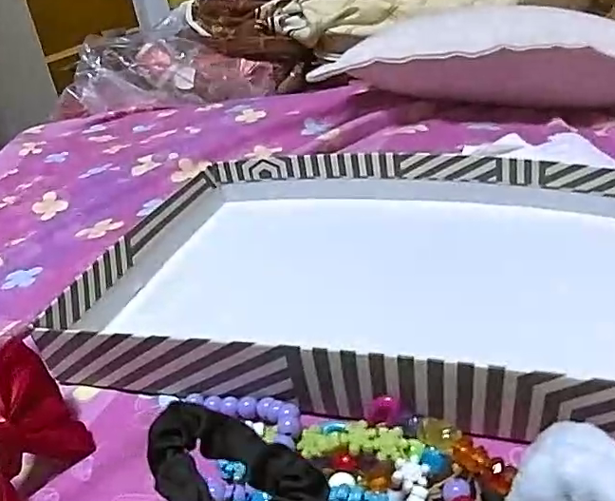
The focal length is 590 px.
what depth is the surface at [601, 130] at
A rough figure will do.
Approx. 54 centimeters.
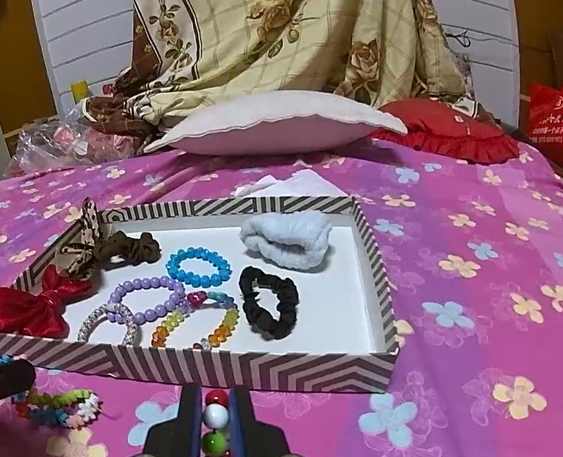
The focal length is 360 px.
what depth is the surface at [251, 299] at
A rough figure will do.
Approx. 28 centimeters.
